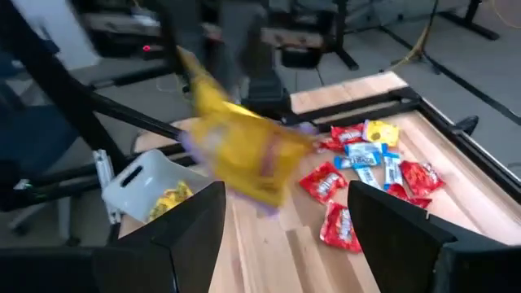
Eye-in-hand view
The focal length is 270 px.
As the wrist camera sees it, which direction, left or right, brings the gripper toward contact with the red packet at (x=321, y=183)?
Options: right | left
right
If a radar at the camera scanned the scene, which of the red packet at (x=321, y=183) or the plain yellow packet at (x=254, y=150) would give the shorter echo delay?
Options: the plain yellow packet | the red packet
the plain yellow packet
